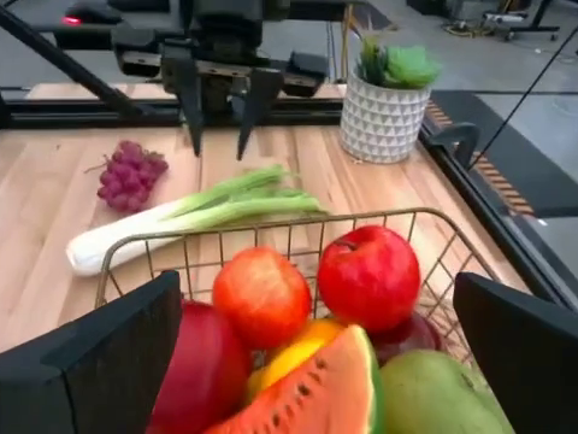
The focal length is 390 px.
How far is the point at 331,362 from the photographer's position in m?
0.188

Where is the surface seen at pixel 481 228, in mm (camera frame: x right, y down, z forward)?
(264, 16, 537)

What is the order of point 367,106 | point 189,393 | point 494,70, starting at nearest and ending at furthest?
point 189,393 < point 367,106 < point 494,70

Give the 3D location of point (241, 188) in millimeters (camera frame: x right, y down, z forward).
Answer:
(-64, -38, 527)

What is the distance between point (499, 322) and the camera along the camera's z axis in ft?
0.290

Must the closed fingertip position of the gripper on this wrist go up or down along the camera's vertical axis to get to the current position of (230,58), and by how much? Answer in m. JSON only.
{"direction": "up", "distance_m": 0.157}

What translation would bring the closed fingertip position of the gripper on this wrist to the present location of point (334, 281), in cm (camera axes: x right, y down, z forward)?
(2.4, 2.9, 18.3)

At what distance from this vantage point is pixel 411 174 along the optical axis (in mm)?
623

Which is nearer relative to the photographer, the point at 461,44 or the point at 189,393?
the point at 189,393

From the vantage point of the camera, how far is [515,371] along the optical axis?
84 mm

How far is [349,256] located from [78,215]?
383 mm

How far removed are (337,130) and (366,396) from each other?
1.927 ft

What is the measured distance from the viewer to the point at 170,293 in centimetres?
9.5

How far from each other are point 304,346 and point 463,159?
56.0 cm

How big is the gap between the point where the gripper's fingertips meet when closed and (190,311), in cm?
14.3

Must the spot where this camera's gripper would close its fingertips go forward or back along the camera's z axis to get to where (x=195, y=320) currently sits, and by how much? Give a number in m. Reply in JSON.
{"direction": "forward", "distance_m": 0.117}

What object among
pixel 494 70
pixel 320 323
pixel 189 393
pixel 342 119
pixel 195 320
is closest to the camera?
pixel 189 393

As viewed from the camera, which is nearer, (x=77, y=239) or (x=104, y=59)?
(x=77, y=239)

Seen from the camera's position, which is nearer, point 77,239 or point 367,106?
point 77,239

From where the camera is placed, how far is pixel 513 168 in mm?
2224

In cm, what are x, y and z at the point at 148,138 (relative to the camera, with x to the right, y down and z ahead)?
(-23.3, -13.1, 64.8)

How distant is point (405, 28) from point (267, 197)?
4.290 m

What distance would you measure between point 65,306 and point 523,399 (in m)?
0.428

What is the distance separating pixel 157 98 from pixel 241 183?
13.69 inches

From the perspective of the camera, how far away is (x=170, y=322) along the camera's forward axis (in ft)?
0.315

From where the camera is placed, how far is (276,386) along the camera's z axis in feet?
0.646

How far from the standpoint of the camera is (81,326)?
0.072 meters
